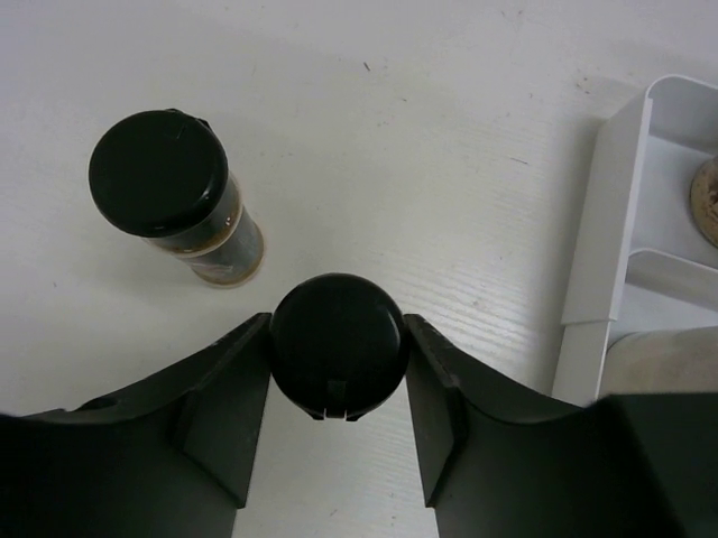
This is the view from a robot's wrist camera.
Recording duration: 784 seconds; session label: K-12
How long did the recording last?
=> The recording lasted 784 seconds.
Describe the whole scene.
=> A black two-fingered gripper holds a round black-topped item above a scuffed white surface. A clear jar with a black lid stands to the left, and a white compartmented container with some items in it sits on the right.
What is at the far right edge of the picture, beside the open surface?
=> A white divided tray
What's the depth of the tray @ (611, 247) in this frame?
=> around 20.8 cm
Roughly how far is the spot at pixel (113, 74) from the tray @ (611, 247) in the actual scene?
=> around 28.2 cm
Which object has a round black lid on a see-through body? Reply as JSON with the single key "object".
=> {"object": "jar"}
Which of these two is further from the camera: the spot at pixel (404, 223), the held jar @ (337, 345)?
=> the spot at pixel (404, 223)
